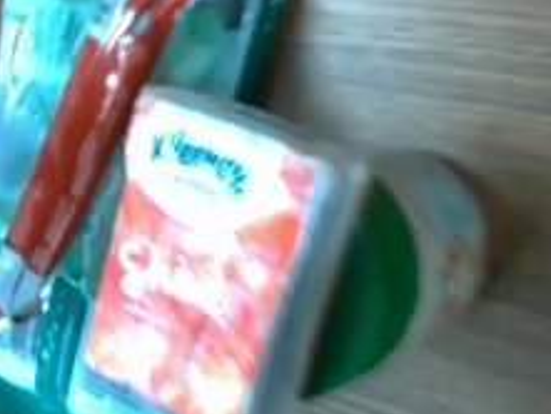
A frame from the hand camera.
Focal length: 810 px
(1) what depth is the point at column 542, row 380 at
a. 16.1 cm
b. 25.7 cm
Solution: b
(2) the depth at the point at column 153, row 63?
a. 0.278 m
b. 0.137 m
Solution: a
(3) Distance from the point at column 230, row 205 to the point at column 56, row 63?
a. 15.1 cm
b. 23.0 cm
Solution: a
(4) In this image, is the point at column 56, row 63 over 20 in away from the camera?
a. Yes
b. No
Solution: b
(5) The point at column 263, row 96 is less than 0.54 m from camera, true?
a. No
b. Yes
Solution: b
